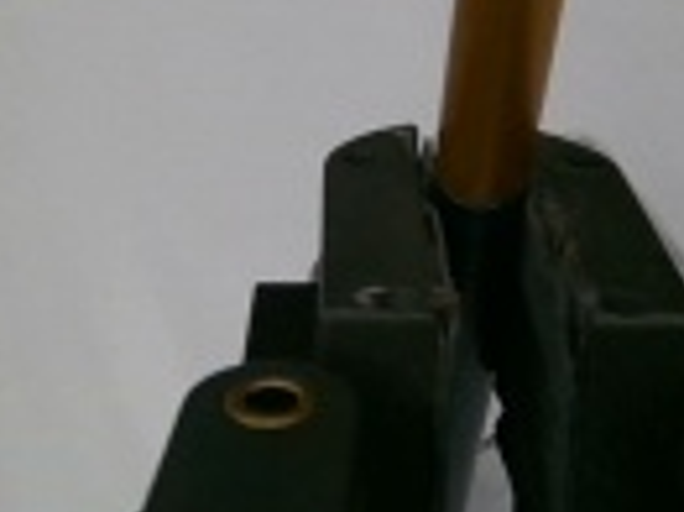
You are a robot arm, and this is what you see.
How long would a straight line from the surface at 592,7 to the surface at 195,86 be in inches? Answer: 4.9
How long would a straight line from the surface at 2,425 to the surface at 237,96 be in inches? Answer: 4.6
How long would a straight line from the surface at 133,248 to the surface at 462,180 be in inches? Answer: 9.5
